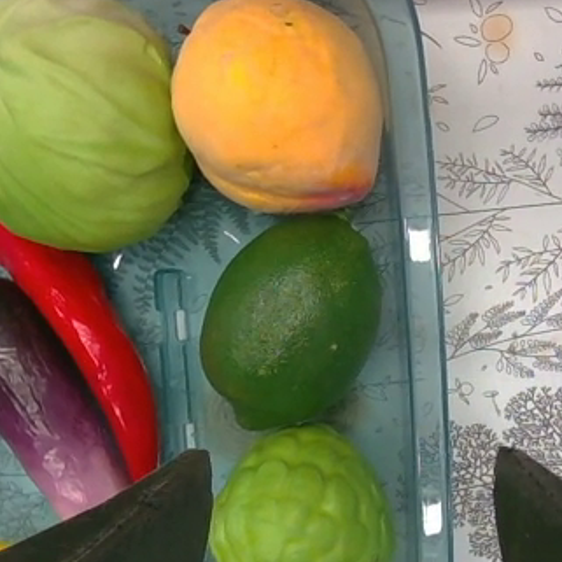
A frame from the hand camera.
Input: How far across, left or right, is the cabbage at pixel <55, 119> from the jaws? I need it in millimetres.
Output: left by 103
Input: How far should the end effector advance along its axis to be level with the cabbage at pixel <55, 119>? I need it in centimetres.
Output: 13.5
